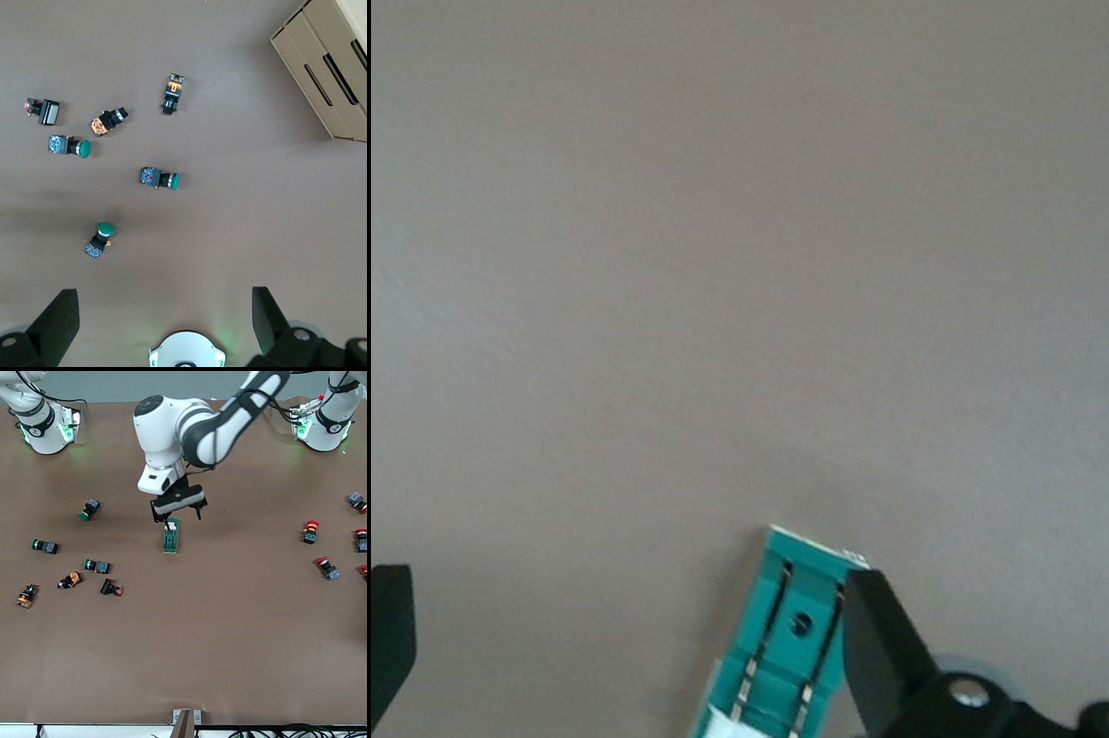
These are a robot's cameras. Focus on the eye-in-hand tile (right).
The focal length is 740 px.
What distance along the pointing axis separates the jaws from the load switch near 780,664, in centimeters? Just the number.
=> 9.9
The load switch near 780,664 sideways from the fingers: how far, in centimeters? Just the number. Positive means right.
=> 4.9
